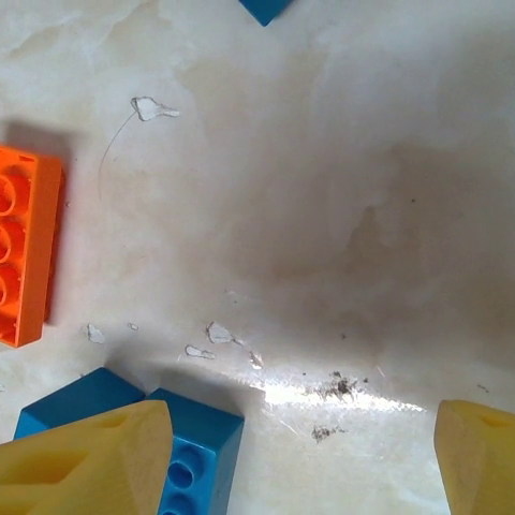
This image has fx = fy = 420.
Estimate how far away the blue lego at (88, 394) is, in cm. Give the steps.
Physical size ≈ 3.3 cm
Edges: (19, 416), (127, 382)
Size in the image = sqrt((127 - 19)^2 + (416 - 382)^2) = 113 px
Distance = focal length * physical size / size in the image = 420 * 3.3 / 113 = 12.3 cm
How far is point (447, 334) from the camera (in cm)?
11.3
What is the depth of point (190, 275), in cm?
13.2
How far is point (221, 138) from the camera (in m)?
0.123
